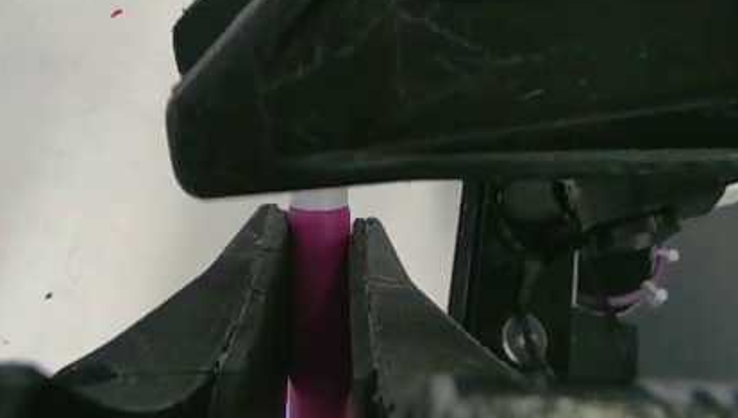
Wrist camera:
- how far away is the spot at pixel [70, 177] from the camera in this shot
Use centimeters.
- Roughly 38 cm.
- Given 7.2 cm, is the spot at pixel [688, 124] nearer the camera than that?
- No.
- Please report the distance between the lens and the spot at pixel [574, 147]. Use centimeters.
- I'd say 9 cm.
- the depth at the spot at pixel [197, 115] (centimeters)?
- It's about 9 cm away.
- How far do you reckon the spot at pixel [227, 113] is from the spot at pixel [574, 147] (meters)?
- That's roughly 0.04 m.
